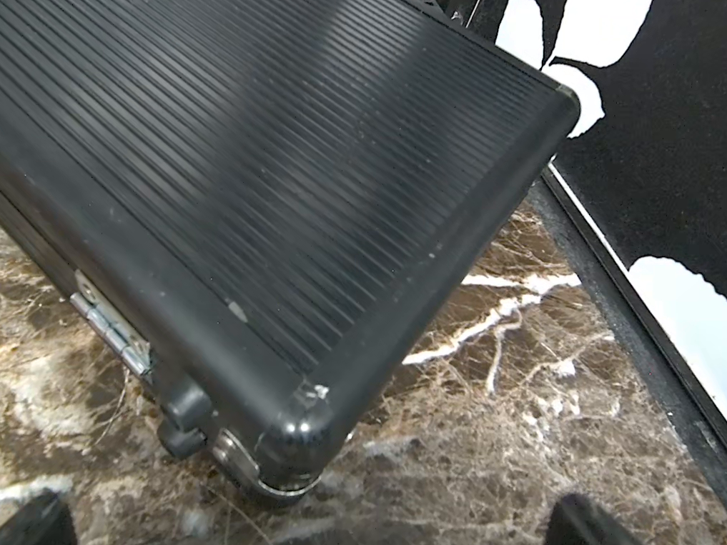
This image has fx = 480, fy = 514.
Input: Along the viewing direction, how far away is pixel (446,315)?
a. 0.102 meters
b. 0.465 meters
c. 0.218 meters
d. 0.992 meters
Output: c. 0.218 meters
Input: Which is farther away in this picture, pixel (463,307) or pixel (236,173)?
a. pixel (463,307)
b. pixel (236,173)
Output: a. pixel (463,307)
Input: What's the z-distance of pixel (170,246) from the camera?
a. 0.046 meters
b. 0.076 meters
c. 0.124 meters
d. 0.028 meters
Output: c. 0.124 meters
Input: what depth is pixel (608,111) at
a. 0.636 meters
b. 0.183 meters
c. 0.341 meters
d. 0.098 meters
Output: c. 0.341 meters
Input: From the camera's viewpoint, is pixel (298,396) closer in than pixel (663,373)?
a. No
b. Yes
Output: b. Yes
